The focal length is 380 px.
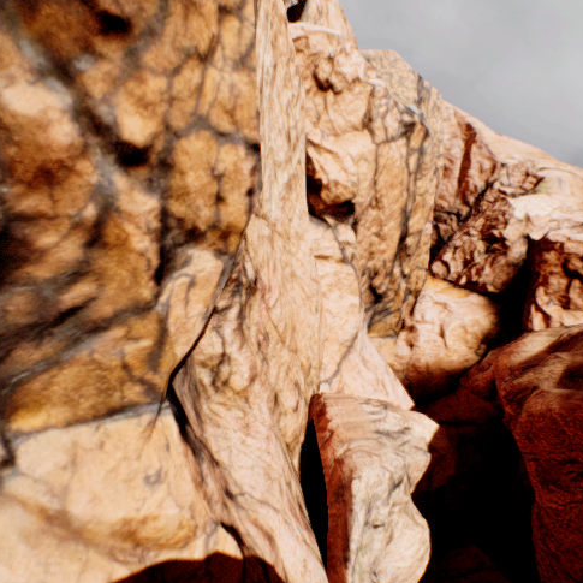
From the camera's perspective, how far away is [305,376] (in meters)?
17.9

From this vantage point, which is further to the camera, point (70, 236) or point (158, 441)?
point (158, 441)

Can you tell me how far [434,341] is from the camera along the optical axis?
104ft

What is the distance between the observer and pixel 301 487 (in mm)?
14810

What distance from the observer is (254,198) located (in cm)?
812

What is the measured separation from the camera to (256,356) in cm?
1307

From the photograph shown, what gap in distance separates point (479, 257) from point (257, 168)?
105 feet

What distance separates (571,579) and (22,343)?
647 inches

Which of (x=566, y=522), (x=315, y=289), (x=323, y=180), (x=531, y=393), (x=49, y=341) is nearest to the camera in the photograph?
(x=49, y=341)

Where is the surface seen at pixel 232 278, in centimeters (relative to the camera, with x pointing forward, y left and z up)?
(1102, 162, 37)

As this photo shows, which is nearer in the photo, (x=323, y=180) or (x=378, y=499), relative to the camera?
(x=378, y=499)

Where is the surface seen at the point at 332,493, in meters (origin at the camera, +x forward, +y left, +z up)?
(12.83, -1.42, -6.84)

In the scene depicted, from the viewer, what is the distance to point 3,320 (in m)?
5.87

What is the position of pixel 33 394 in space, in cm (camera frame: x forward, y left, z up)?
(688, 437, -177)

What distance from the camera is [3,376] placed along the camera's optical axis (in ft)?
20.7

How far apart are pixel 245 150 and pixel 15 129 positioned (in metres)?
3.75

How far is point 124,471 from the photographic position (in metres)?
7.32

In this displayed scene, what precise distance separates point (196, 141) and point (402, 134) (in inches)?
854

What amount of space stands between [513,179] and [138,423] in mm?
43356

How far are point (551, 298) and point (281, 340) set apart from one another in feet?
79.9

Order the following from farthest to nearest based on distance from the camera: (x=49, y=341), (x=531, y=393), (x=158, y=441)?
(x=531, y=393), (x=158, y=441), (x=49, y=341)

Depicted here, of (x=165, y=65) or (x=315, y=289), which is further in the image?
(x=315, y=289)

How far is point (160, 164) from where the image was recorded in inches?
246
